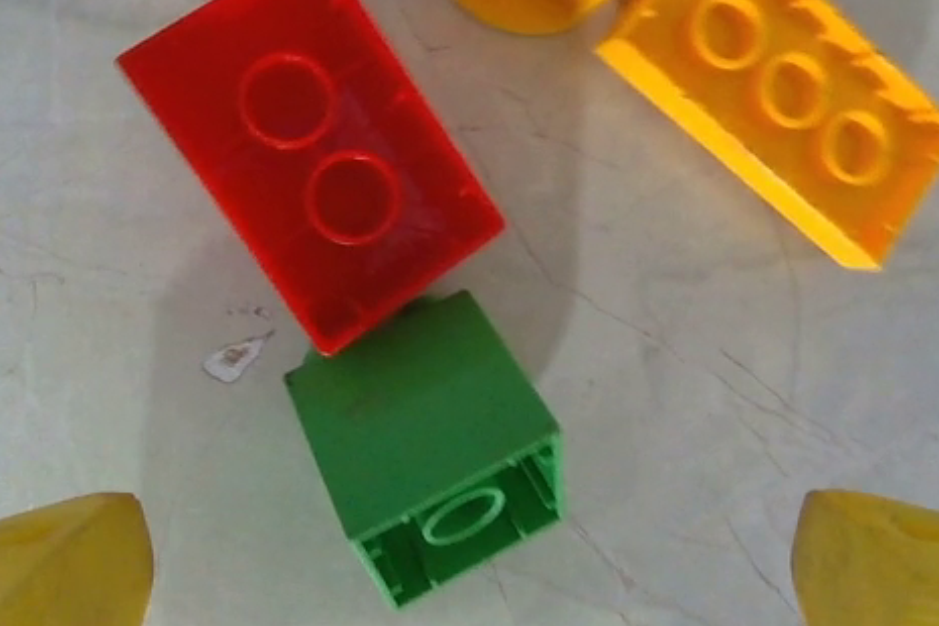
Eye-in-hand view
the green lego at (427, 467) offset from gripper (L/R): 0.5 centimeters left
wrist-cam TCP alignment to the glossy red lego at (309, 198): 2.2 centimeters left, 3.0 centimeters up
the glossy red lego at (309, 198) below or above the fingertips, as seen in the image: above
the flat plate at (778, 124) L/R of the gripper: right
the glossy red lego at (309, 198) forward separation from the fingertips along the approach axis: 3.2 centimeters
